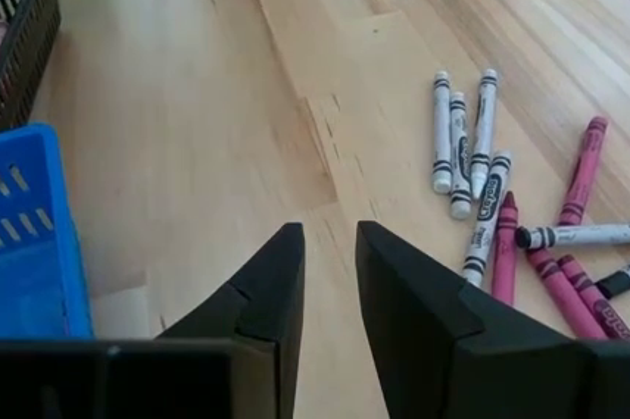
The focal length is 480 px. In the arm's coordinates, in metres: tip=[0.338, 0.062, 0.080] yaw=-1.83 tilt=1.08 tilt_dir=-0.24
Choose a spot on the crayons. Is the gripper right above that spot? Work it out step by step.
Crayons: at (467, 141)
Where the gripper would land: (324, 368)
Gap right in the image ~ 0.078 m
Gap up in the image ~ 0.110 m
Image right, in the arm's axes = (cos(yaw), sin(yaw)) = (cos(-1.83), sin(-1.83)) = (-0.256, -0.967)
Image up, in the arm's axes = (-sin(yaw), cos(yaw)) = (0.967, -0.256)
Move = gap right * image right + gap up * image up = 0.078 * (-0.256, -0.967) + 0.110 * (0.967, -0.256) = (0.086, -0.104) m
Target = tip + move = (0.338, 0.062) + (0.086, -0.104) = (0.424, -0.042) m
Distance to move = sqrt(0.086**2 + (-0.104)**2) = 0.135 m
Lined up (within 0.02 m)? 0.135 >= 0.02, so no
